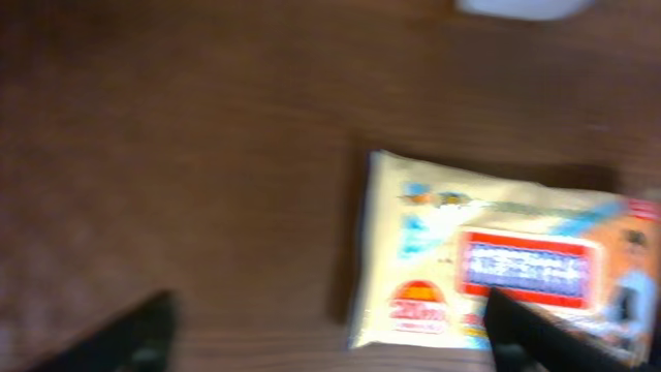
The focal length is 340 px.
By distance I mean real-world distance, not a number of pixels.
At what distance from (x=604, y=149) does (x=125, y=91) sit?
0.367m

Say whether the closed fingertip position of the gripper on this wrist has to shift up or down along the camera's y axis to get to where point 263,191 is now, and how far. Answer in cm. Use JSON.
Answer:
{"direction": "up", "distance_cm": 3.0}

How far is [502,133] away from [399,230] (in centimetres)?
11.9

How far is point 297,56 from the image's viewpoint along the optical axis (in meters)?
0.239

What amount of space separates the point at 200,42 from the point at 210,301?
0.178 metres

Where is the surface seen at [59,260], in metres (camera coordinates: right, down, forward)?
(-0.178, 0.049, 0.218)

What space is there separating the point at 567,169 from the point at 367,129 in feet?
0.551

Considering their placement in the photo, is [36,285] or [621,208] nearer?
[36,285]

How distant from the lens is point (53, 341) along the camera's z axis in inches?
8.55

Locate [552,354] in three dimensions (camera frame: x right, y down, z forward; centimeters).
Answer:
(4.2, 3.2, 6.3)

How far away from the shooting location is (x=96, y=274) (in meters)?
0.221

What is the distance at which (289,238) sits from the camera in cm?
23.8

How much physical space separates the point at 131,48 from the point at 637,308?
1.290ft

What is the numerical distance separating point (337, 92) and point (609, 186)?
0.777ft

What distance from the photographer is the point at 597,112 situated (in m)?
0.271

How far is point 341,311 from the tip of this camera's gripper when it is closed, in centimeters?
15.9

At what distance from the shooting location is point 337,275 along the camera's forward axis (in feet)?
0.796

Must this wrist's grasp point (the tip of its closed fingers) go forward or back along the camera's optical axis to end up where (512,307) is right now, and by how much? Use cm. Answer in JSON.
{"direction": "back", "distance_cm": 1.8}

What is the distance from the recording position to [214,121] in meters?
0.231

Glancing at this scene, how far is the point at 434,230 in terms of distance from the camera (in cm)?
22.4

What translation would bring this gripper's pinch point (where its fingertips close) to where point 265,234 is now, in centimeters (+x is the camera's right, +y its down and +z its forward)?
(-4.5, 0.0, 14.1)

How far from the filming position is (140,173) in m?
0.224

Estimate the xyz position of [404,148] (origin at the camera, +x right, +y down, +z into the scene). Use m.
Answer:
(0.054, -0.028, 0.249)
